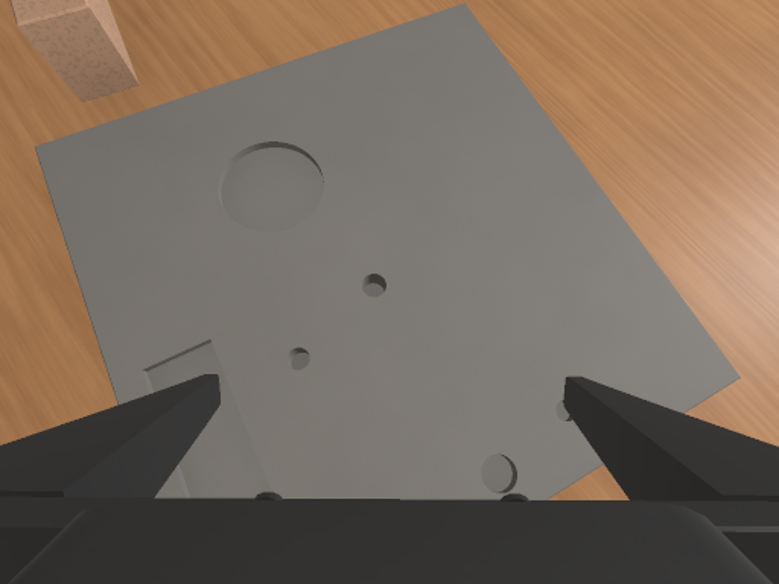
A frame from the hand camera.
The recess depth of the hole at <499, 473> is 0.2 inches.
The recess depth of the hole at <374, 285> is 0.4 inches.
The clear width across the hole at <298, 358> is 0.3 inches.
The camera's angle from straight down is 19 deg.
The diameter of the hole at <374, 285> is 0.4 inches.
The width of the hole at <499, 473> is 0.5 inches.
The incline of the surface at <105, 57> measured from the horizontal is 90 deg.
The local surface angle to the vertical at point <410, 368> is 90 deg.
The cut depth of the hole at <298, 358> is 0.4 inches.
